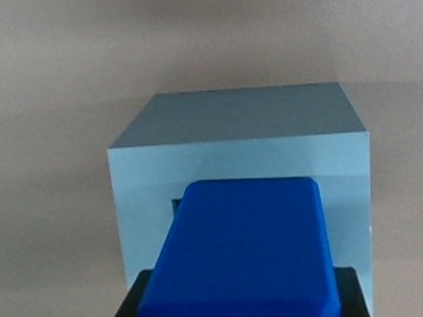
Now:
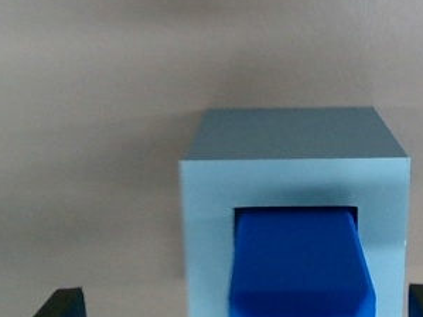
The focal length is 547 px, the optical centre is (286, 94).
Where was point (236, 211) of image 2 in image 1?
[175, 202]
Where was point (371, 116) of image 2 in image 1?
[333, 91]
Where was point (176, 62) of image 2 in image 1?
[117, 43]
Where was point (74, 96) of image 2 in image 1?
[8, 85]
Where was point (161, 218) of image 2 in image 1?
[113, 215]
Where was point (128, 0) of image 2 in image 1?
out of view
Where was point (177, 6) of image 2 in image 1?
out of view
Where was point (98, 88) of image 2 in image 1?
[34, 74]
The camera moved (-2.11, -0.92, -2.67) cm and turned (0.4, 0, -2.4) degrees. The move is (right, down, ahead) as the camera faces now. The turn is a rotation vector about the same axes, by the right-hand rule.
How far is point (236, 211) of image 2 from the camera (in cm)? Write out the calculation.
In image 1: (175, 202)
Lens distortion: small
Corrected for the turn = (175, 202) rotated by (-0.4, 0, 2.4) degrees = (170, 201)
Shift in x = 170 - 236 = -66 px
Pixels from centre = 170 - 286 = -116 px
Depth = (focal length * move right - pixels from centre * move ahead) / shift = (547 * (-2.11) - (-116) * (-2.67)) / (-66) = (-1154.17 - 309.72) / (-66) = -1463.89 / (-66) = 22.2 cm
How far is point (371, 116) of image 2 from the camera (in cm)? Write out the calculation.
In image 1: (333, 91)
Lens distortion: small
Corrected for the turn = (333, 91) rotated by (-0.4, 0, 2.4) degrees = (333, 97)
Shift in x = 333 - 371 = -38 px
Pixels from centre = 333 - 286 = 47 px
Depth = (focal length * move right - pixels from centre * move ahead) / shift = (547 * (-2.11) - 47 * (-2.67)) / (-38) = (-1154.17 - (-125.49)) / (-38) = -1028.68 / (-38) = 27.1 cm
